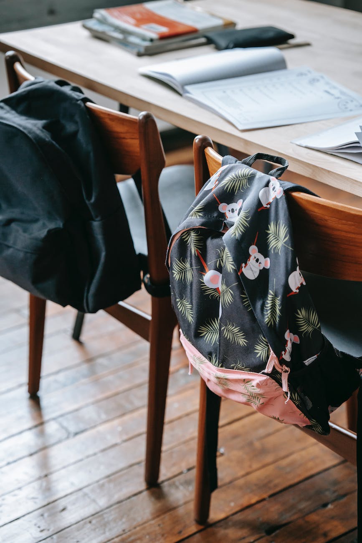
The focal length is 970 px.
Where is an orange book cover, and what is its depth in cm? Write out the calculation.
Pixel: (149, 21)
Opposite edges: (105, 10), (197, 31)
Size in pixels = √((197 - 105)² + (31 - 10)²) = 94 px
True size ≈ 22.9 cm
Depth = focal length × true size / size in pixels = 970 × 22.9 / 94 = 236.3 cm
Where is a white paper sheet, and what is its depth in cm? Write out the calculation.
Pixel: (216, 65)
Opposite edges: (142, 74), (283, 57)
Size in pixels = √((283 - 142)² + (74 - 57)²) = 142 px
True size ≈ 30.1 cm
Depth = focal length × true size / size in pixels = 970 × 30.1 / 142 = 205.6 cm
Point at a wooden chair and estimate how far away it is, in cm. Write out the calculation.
Pixel: (162, 322)
Opposite edges: (110, 110), (152, 481)
Size in pixels = √((152 - 110)² + (481 - 110)²) = 373 px
True size ≈ 71.4 cm
Depth = focal length × true size / size in pixels = 970 × 71.4 / 373 = 185.7 cm
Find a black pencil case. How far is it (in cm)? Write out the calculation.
Pixel: (248, 37)
Opposite edges: (207, 38), (293, 35)
Size in pixels = √((293 - 207)² + (38 - 35)²) = 86 px
True size ≈ 19.9 cm
Depth = focal length × true size / size in pixels = 970 × 19.9 / 86 = 224.5 cm
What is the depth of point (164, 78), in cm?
201.6
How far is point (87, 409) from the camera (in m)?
2.219
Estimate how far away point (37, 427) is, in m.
2.162
